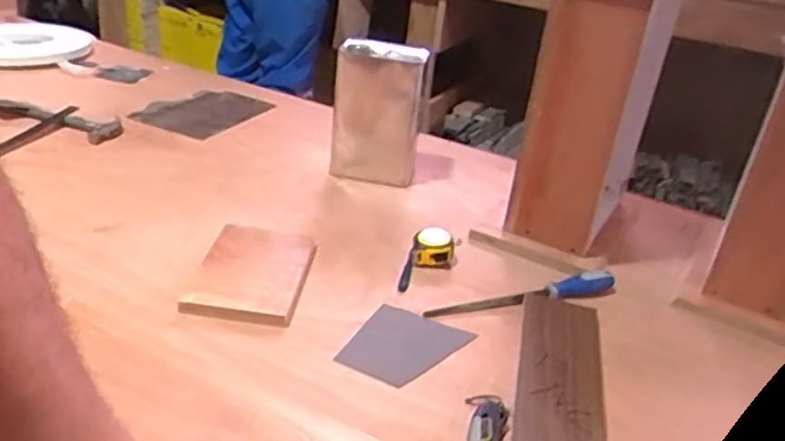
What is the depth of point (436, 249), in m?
1.031
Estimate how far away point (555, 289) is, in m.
0.973
